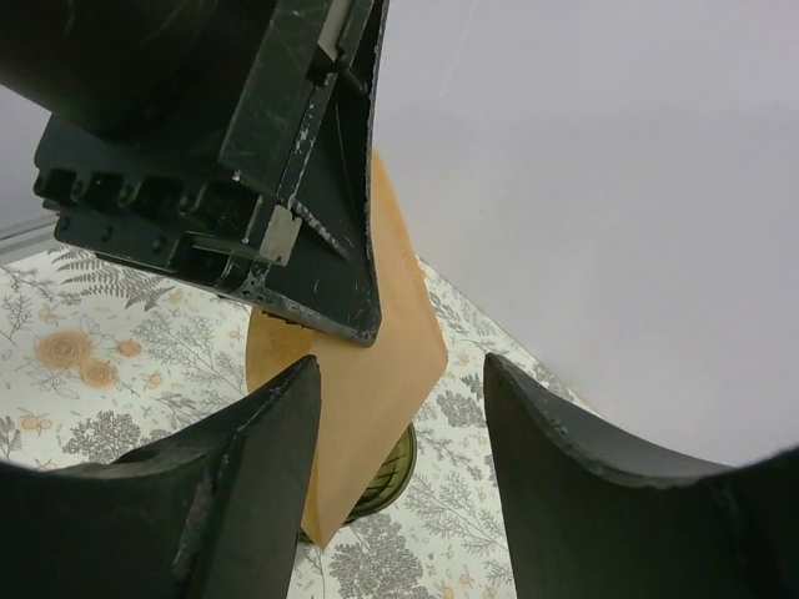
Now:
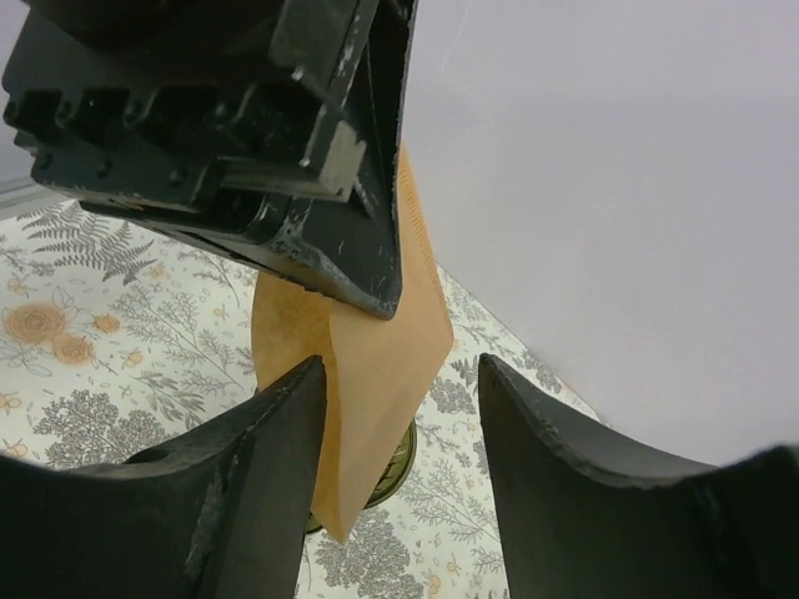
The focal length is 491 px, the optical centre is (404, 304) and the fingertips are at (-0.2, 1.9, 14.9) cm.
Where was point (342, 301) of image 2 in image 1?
[321, 331]
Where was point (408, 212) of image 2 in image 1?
[397, 244]
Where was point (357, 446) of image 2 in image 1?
[339, 464]
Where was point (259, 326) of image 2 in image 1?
[252, 352]
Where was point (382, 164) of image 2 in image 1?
[355, 212]
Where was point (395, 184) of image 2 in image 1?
[368, 228]
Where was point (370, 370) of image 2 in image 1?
[354, 391]
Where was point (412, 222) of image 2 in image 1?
[400, 252]
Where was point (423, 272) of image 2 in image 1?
[412, 299]
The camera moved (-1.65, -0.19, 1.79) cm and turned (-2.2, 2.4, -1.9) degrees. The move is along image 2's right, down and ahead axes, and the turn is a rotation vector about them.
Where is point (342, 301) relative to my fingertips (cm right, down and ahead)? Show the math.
Match in image 1: (321, 331)
Lens distortion: small
Without the rotation = (321, 331) rotated by (2.2, -2.4, 1.9) degrees = (299, 309)
Parallax in x = 299 - 342 = -43 px
Pixels from centre = 299 - 404 = -105 px
Depth = (focal length * move right - pixels from centre * move ahead) / parallax = (491 * (-1.65) - (-105) * 1.79) / (-43) = (-810.15 - (-187.95)) / (-43) = -622.2 / (-43) = 14.5 cm
Right of the camera = (x - centre x) * depth / focal length = (342 - 404) * 14.5 / 491 = -1.8 cm
Down from the camera = (y - centre y) * depth / focal length = (301 - 304) * 14.5 / 491 = -0.1 cm
Offset = (right, down, depth) - fingertips = (-1.8, -0.1, 14.5) - (-0.2, 1.9, 14.9) = (-1.6, -2.0, -0.4) cm
Is that point where the fingertips would close? maybe
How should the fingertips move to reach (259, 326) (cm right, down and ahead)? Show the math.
Match in image 1: (252, 352)
Lens distortion: small
Without the rotation = (252, 352) rotated by (2.2, -2.4, 1.9) degrees = (228, 328)
Parallax in x = 228 - 259 = -31 px
Pixels from centre = 228 - 404 = -176 px
Depth = (focal length * move right - pixels from centre * move ahead) / parallax = (491 * (-1.65) - (-176) * 1.79) / (-31) = (-810.15 - (-315.04)) / (-31) = -495.11 / (-31) = 16.0 cm
Right of the camera = (x - centre x) * depth / focal length = (259 - 404) * 16.0 / 491 = -4.7 cm
Down from the camera = (y - centre y) * depth / focal length = (326 - 304) * 16.0 / 491 = 0.7 cm
Offset = (right, down, depth) - fingertips = (-4.7, 0.7, 16.0) - (-0.2, 1.9, 14.9) = (-4.5, -1.2, 1.1) cm
Is that point where the fingertips would close? no
